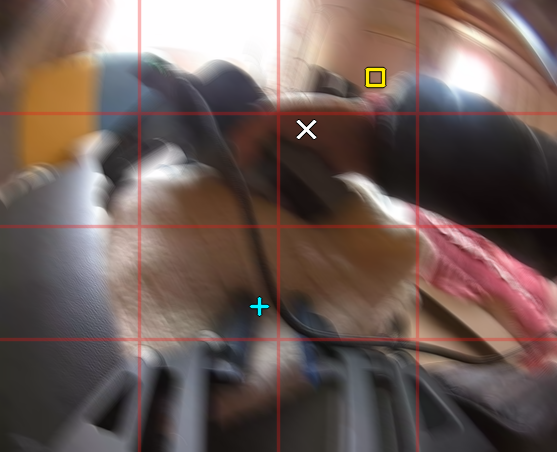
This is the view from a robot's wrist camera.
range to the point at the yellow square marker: 191.3 cm
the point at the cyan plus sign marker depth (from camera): 10.9 cm
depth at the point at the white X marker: 12.3 cm
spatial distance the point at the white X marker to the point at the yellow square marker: 300.6 cm
